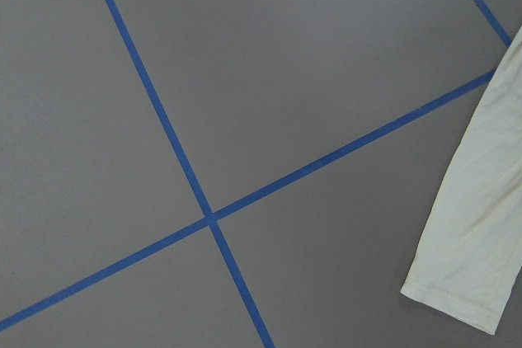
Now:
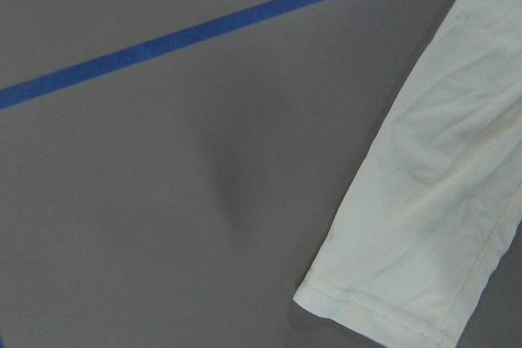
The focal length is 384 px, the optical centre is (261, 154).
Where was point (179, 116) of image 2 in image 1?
[327, 201]
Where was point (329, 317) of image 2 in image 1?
[421, 302]
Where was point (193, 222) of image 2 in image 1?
[341, 254]
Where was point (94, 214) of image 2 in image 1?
[293, 253]
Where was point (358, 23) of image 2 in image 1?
[415, 140]
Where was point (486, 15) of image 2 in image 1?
[492, 123]
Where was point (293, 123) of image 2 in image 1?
[387, 198]
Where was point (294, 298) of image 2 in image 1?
[401, 292]
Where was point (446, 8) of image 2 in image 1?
[467, 123]
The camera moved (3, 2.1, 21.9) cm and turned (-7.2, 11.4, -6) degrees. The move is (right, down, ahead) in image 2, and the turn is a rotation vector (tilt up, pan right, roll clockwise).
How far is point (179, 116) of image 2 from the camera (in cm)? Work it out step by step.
Same point in image 1: (327, 201)
Lens distortion: small
Without the rotation = (327, 201) rotated by (7.2, -11.4, 6) degrees = (247, 155)
Parallax in x = 247 - 179 = 68 px
Pixels from centre = 247 - 261 = -14 px
Depth = (focal length * move right - pixels from centre * move ahead) / parallax = (384 * 3 - (-14) * 21.9) / 68 = (1152 - (-306.6)) / 68 = 1458.6 / 68 = 21.4 cm
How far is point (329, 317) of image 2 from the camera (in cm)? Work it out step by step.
Same point in image 1: (421, 302)
Lens distortion: small
Without the rotation = (421, 302) rotated by (7.2, -11.4, 6) degrees = (321, 253)
Parallax in y = 253 - 317 = -64 px
Pixels from centre = 253 - 154 = 99 px
Depth = (focal length * move down - pixels from centre * move ahead) / parallax = (384 * 2.1 - 99 * 21.9) / (-64) = (806.4 - 2168.1) / (-64) = -1361.7 / (-64) = 21.3 cm
